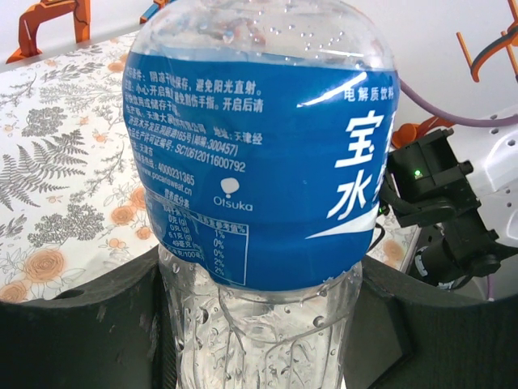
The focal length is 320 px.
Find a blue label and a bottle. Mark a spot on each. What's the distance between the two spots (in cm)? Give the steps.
Blue label: at (261, 157), depth ~ 6.7 cm
Bottle: at (261, 101), depth ~ 6.3 cm
Gap across the image ~ 1.1 cm
Depth gap = 6.7 - 6.3 = 0.4 cm
Straight-line distance = sqrt(gap across the image**2 + depth gap**2) = sqrt(1.1**2 + 0.4**2) = 1.2 cm
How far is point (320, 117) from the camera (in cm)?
6.4
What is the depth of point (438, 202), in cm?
30.4
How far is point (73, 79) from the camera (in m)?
0.548
